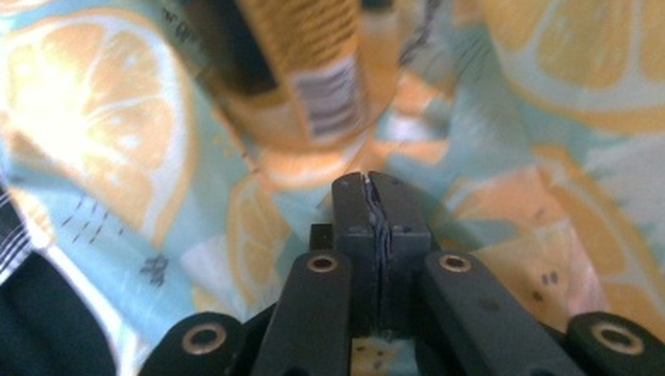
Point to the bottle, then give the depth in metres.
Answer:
[301,55], 0.082 metres

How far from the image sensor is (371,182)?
0.095 meters

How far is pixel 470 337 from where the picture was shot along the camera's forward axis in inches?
2.08

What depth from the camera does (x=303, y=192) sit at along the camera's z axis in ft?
0.329

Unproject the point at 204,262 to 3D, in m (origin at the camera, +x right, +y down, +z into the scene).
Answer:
(-0.033, 0.019, 0.095)

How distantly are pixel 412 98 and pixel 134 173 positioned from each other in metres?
0.076

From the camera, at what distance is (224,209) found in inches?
3.82

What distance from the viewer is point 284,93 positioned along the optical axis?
9.4 centimetres

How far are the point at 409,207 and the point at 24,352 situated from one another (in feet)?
0.718

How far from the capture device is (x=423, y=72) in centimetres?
9.7

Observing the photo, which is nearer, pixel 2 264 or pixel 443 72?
pixel 443 72

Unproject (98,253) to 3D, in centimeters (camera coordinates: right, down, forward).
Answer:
(-6.1, 1.7, 9.7)

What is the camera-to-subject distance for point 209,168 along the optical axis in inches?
3.83

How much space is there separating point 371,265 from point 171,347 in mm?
39

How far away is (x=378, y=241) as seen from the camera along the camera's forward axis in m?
0.076

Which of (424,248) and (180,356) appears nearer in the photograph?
(180,356)

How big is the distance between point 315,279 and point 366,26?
59 mm
